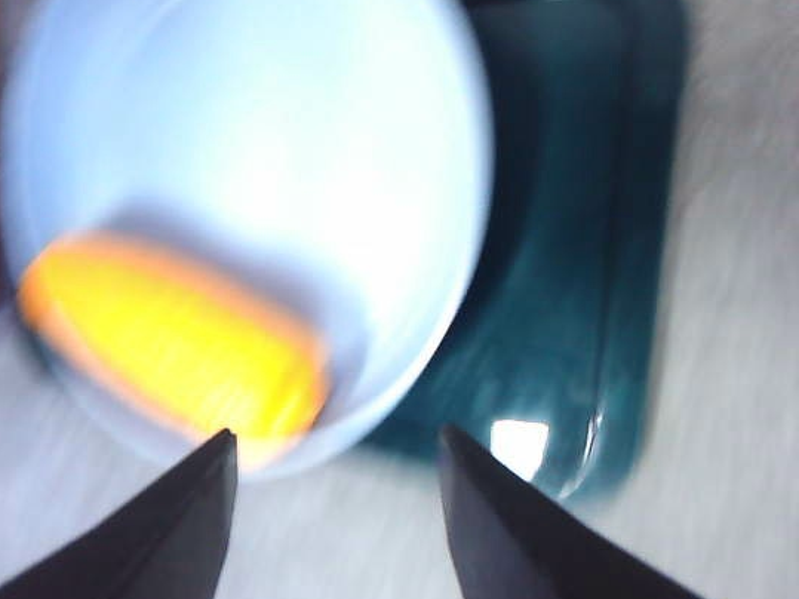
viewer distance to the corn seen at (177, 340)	220 mm
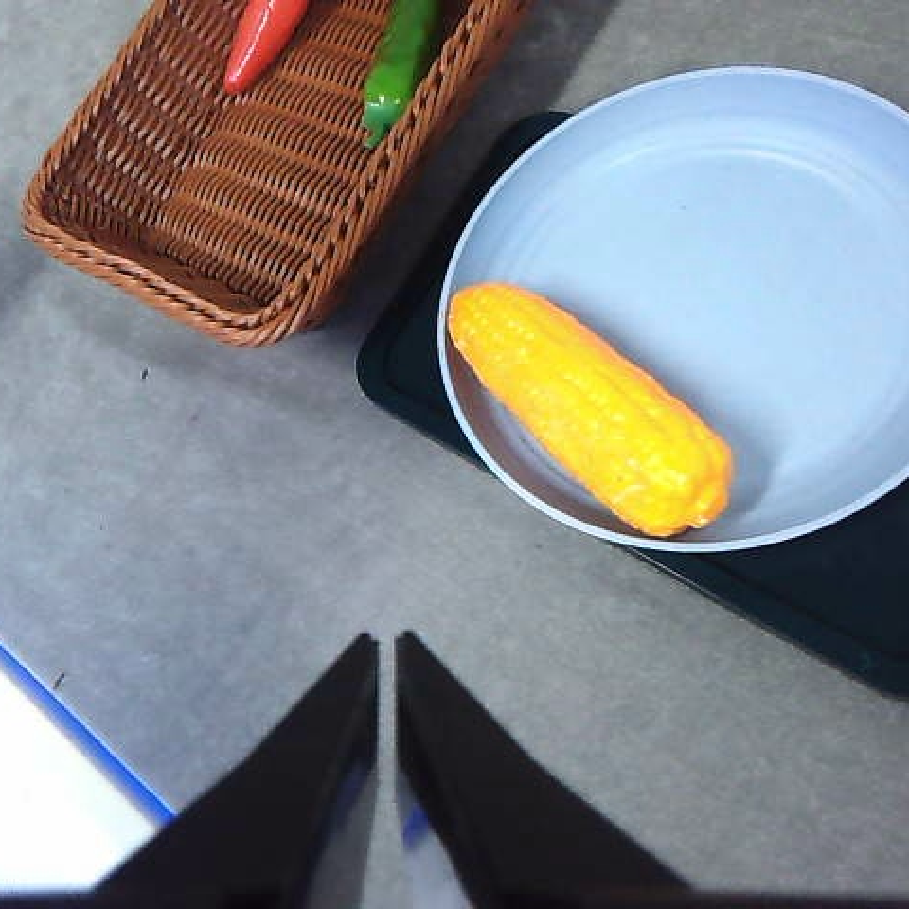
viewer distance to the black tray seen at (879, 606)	287 mm
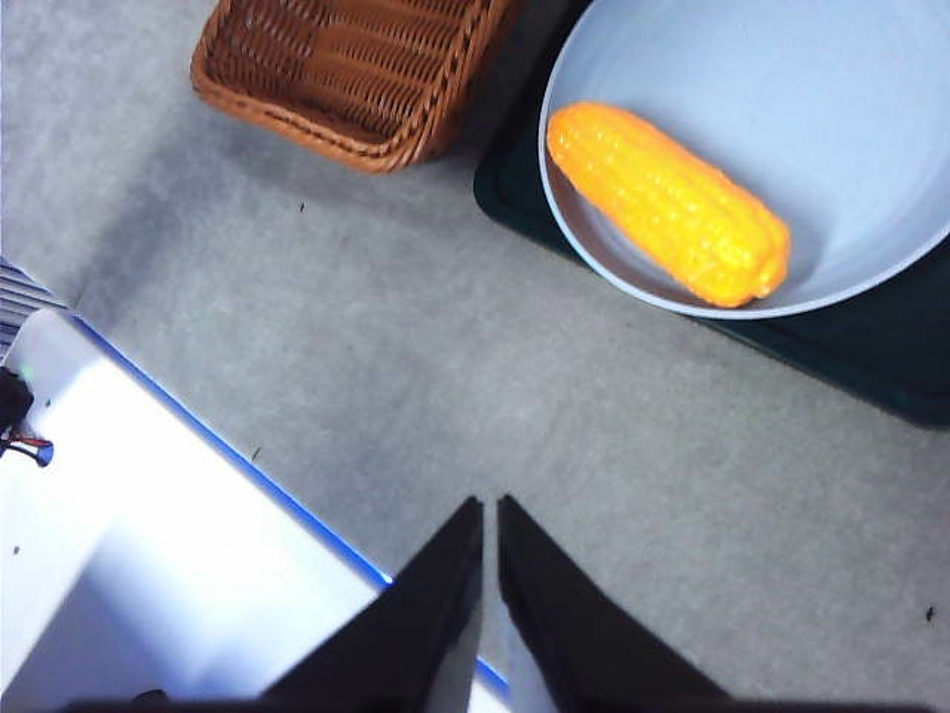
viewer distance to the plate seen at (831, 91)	306 mm
